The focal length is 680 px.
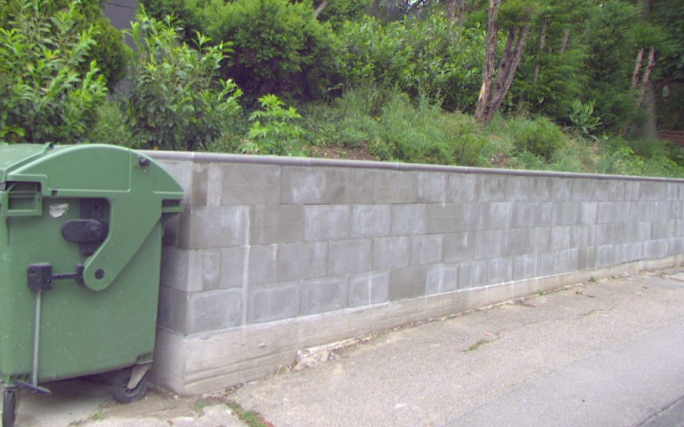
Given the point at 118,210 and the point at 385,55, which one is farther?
the point at 385,55

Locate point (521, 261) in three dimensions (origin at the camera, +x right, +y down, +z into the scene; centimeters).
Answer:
(175, 45, 708)

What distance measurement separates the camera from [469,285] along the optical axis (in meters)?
6.41

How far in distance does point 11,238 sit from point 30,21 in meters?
2.47

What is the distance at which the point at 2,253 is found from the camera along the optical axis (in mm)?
3226

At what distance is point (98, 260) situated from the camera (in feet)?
11.2

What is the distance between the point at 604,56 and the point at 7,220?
13990mm

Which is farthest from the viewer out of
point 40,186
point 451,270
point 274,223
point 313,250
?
point 451,270

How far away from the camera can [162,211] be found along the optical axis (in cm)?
366

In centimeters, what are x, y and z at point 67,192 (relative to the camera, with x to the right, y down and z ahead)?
(-138, -10, 327)

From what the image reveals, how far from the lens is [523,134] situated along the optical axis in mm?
10752

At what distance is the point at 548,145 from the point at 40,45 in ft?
25.3

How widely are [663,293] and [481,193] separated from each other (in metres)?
2.78

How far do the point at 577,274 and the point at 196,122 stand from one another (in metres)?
4.67

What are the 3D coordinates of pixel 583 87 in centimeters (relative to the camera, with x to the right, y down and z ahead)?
(431, -222, 1298)

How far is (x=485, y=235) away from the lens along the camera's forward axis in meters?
6.49

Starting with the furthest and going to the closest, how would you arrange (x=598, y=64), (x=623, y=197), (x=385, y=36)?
(x=598, y=64), (x=385, y=36), (x=623, y=197)

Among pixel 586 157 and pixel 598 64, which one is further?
pixel 598 64

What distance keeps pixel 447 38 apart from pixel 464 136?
15.7 feet

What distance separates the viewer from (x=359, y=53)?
10.4 metres

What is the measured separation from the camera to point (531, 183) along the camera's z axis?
23.2 ft

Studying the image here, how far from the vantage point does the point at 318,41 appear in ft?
24.5

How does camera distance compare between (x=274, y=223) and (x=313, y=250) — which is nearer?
(x=274, y=223)
